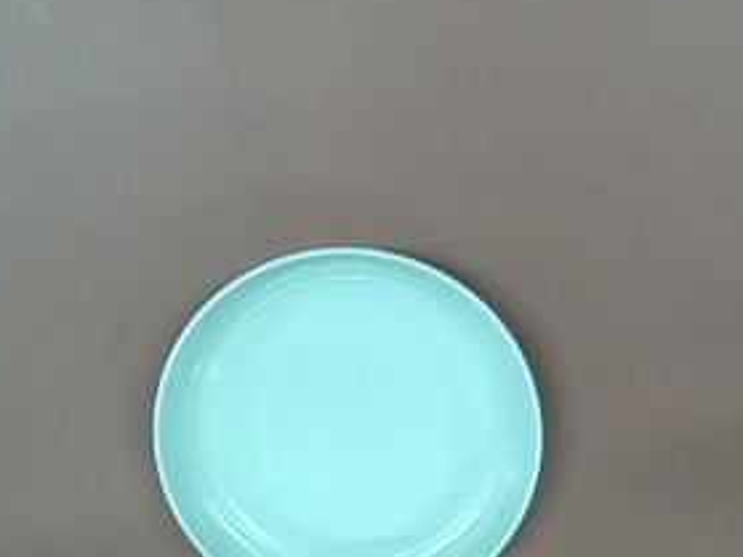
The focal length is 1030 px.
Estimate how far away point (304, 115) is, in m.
0.522
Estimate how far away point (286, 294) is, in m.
0.530
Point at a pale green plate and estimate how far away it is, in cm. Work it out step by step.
Pixel: (347, 409)
Endpoints: (155, 434), (541, 434)
Span in the image = 541 - 155 = 386 px
Actual span ≈ 19.8 cm
Distance from the camera = focal length × actual span / span in the image = 1030 × 19.8 / 386 = 52.8 cm
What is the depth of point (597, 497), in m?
0.558
